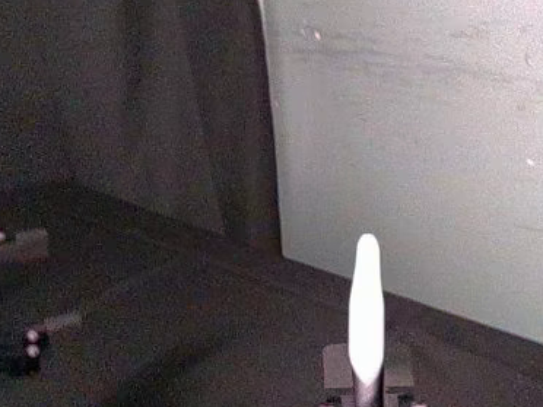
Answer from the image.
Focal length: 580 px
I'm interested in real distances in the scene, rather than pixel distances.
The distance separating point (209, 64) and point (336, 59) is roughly 19.6 centimetres.
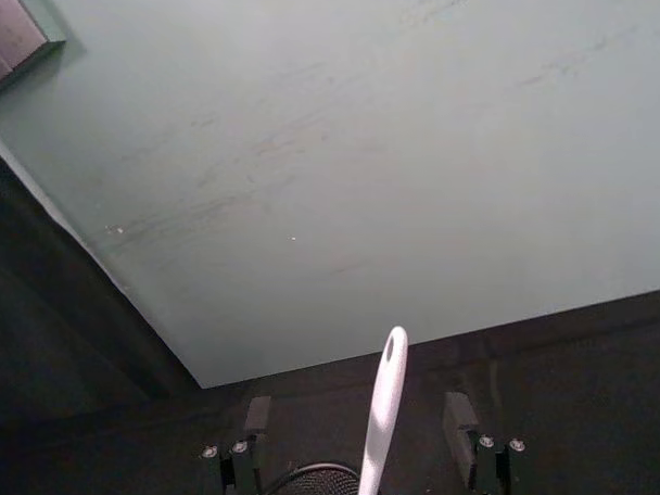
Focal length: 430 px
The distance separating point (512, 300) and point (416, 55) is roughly 43.9 centimetres.
